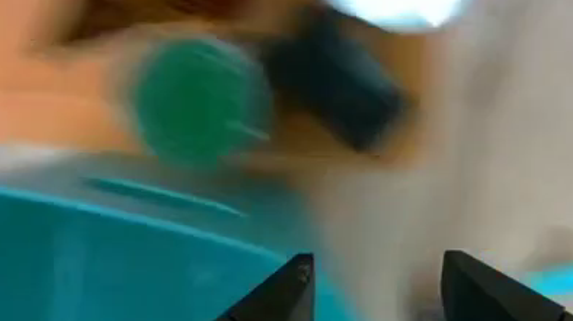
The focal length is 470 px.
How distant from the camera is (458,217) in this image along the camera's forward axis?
0.913ft

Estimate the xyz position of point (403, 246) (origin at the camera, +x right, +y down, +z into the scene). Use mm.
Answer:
(73, 54, 287)

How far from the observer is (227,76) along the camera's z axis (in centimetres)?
15.7

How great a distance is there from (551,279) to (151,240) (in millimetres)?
242

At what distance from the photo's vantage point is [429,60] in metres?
0.254

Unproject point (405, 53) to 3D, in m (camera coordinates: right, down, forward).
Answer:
(0.065, -0.058, 0.254)

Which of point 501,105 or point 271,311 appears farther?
point 501,105

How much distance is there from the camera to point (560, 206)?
27.1cm

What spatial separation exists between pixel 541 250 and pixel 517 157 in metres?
0.066

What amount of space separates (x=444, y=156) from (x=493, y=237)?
0.064m

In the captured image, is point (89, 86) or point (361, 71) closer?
point (361, 71)

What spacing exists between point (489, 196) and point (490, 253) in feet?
0.128

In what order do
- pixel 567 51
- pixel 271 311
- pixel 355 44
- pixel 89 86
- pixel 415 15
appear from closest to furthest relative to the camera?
pixel 271 311, pixel 415 15, pixel 355 44, pixel 567 51, pixel 89 86

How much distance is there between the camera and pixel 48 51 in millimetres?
270

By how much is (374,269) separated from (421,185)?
0.205ft

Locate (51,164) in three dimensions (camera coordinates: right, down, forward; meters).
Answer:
(-0.136, 0.003, 0.290)

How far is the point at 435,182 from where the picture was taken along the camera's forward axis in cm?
27.4

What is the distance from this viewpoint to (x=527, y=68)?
251 mm

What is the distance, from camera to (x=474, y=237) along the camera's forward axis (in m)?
0.281

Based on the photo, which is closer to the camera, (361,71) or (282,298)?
(282,298)

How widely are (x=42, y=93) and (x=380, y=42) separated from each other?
7.39 inches

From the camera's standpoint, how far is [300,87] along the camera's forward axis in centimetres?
18.3

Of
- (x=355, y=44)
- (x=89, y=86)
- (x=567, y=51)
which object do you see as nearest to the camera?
(x=355, y=44)
